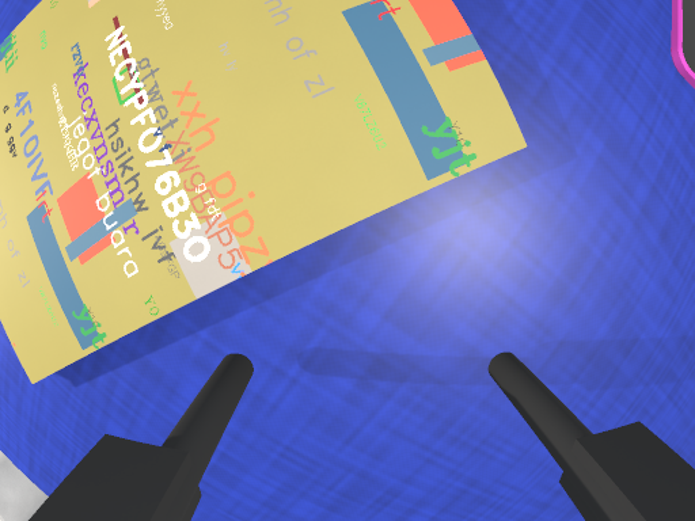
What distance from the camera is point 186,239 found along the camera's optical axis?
104 millimetres

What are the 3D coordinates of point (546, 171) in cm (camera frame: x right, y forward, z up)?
(7.1, 11.1, 3.2)

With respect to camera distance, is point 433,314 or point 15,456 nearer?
point 433,314

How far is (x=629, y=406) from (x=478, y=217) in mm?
130

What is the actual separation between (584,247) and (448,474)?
11.0 cm

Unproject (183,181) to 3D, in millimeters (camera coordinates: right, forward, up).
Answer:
(-51, 101, 25)

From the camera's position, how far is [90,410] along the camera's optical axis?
131 millimetres

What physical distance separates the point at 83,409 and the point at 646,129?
0.29 metres

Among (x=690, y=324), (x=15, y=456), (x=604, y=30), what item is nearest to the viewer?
(x=604, y=30)

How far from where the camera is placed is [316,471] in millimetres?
133

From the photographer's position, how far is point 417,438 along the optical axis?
5.09 inches

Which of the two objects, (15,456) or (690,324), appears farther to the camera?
(15,456)

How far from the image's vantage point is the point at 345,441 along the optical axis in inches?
5.11

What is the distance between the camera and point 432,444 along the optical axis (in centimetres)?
13.0

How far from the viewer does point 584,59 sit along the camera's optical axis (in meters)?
0.10

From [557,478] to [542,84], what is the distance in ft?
0.59

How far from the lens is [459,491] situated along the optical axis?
135mm
